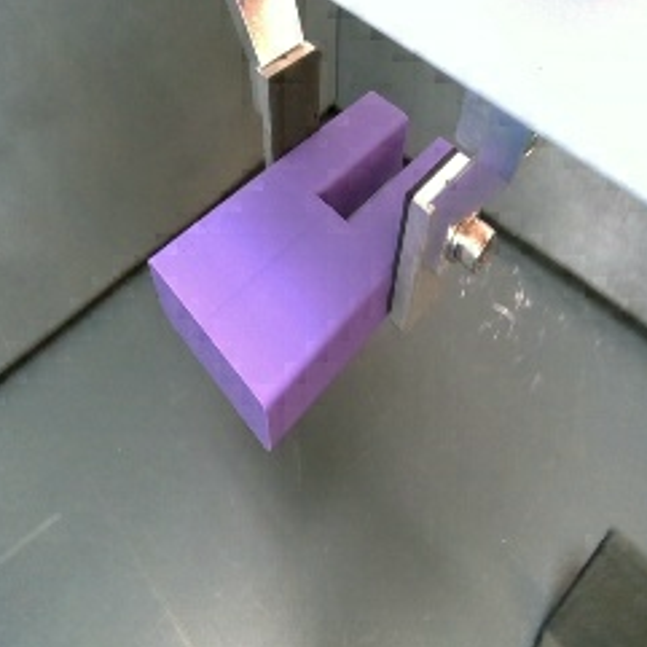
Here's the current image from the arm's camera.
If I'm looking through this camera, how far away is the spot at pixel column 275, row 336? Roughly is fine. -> Approx. 12 centimeters.
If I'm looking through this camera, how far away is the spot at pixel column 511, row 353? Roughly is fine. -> Approx. 24 centimeters.
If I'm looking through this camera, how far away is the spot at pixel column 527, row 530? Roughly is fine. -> Approx. 19 centimeters.
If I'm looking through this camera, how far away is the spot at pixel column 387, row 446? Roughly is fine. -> Approx. 21 centimeters.
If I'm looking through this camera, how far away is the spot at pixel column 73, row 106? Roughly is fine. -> Approx. 23 centimeters.
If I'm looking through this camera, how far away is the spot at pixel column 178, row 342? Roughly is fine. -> Approx. 24 centimeters.
